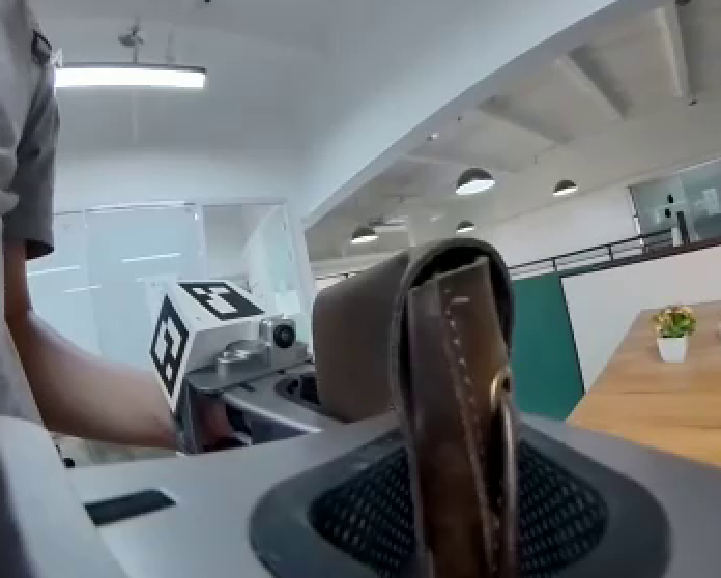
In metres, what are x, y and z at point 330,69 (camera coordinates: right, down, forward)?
(-0.446, -2.201, 2.888)

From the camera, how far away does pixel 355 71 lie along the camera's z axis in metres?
2.555

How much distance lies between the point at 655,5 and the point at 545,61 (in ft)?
2.173

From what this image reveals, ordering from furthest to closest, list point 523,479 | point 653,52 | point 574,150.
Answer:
1. point 574,150
2. point 653,52
3. point 523,479

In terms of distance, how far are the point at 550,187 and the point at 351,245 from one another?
4412mm

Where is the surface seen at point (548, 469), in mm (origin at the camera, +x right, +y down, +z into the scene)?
(46, 50, 68)

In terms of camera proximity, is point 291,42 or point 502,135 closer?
point 291,42

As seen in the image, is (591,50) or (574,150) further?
(574,150)

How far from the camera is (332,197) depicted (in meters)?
3.193

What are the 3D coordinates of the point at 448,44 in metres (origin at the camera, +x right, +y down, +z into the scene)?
(0.454, -1.580, 1.627)

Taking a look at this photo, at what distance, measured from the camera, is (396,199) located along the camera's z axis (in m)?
6.287

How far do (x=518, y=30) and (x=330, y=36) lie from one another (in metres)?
2.092

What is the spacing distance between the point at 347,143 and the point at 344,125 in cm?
20.1

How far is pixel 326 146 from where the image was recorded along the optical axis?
3.142 meters

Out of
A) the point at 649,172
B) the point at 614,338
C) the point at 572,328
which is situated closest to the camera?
the point at 614,338

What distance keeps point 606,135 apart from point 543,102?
6.980 feet

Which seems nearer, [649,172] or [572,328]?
[572,328]

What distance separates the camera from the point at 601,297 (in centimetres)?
110.6

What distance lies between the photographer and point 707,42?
168.2 centimetres

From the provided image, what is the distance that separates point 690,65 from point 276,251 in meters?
6.691

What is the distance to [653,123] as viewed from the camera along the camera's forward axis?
3.684m

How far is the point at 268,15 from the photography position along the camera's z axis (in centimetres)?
229.1

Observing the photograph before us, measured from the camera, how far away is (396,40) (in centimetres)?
204.7
